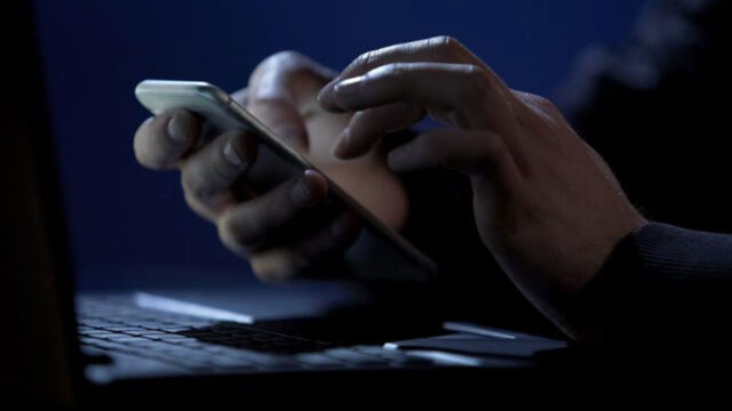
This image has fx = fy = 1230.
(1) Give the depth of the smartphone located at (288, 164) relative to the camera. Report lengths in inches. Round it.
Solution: About 19 in from the camera.
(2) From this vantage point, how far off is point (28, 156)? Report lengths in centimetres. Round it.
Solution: Depth: 30 cm.
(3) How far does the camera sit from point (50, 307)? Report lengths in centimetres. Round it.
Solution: Its depth is about 30 cm.
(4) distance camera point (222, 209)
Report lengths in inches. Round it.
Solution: Point (222, 209) sits about 23 in away.
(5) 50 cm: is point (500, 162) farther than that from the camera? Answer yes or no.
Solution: no
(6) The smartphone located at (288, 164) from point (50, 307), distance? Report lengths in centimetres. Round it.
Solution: Around 19 cm, point to point.
